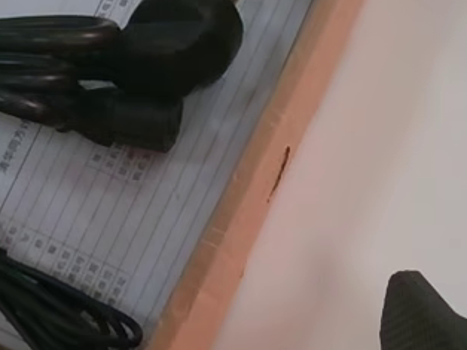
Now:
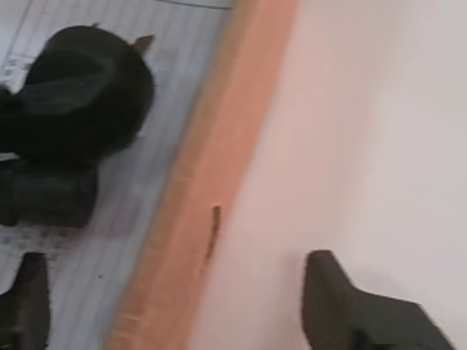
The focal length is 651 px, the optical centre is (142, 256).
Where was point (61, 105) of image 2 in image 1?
[164, 46]
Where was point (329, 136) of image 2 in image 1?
[387, 92]
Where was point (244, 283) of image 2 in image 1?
[299, 213]
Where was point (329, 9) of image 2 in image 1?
out of view
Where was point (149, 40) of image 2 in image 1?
out of view
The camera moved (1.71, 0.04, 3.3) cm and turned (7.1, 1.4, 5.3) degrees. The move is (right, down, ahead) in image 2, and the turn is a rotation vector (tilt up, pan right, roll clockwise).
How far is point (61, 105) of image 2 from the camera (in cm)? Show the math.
Match in image 1: (164, 46)
Lens distortion: small
With the camera's turn undone = (164, 46) rotated by (-7.1, -1.4, -5.3) degrees = (132, 132)
Disparity in x = 132 - 61 = 71 px
Pixels from centre = 132 - 142 = -10 px
Depth = (focal length · move right - pixels from centre · move ahead) / disparity = (651 · 1.71 - (-10) · 3.3) / 71 = (1113.21 - (-33)) / 71 = 1146.21 / 71 = 16.1 cm
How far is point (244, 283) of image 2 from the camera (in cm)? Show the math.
Match in image 1: (299, 213)
Lens distortion: small
With the camera's turn undone = (299, 213) rotated by (-7.1, -1.4, -5.3) degrees = (281, 280)
Disparity in x = 281 - 244 = 37 px
Pixels from centre = 281 - 142 = 139 px
Depth = (focal length · move right - pixels from centre · move ahead) / disparity = (651 · 1.71 - 139 · 3.3) / 37 = (1113.21 - 458.7) / 37 = 654.51 / 37 = 17.7 cm
